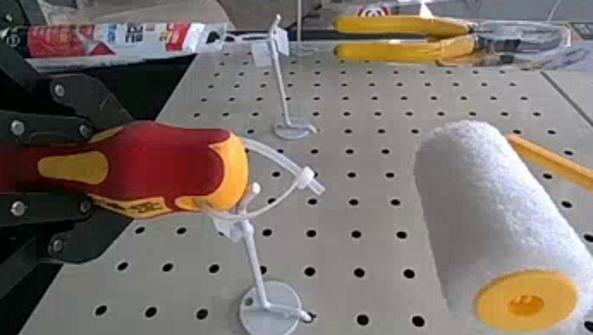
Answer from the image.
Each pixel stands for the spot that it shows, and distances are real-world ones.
how far is it pixel column 454, row 306 to pixel column 581, row 222
No need to be exact. Write numbers in words.
One hundred eighty-eight millimetres

how far is it pixel column 561, row 301 to pixel column 294, row 126
No need to be exact. Write numbers in words.
Two hundred fifty-two millimetres

how far is it pixel column 556, row 227 to pixel column 325, row 90
No need to be exact. Write numbers in words.
Three hundred four millimetres

Along the viewing direction, how far away is pixel column 193, row 275? No need to be exact. Write numbers in words.
Two hundred twenty-two millimetres

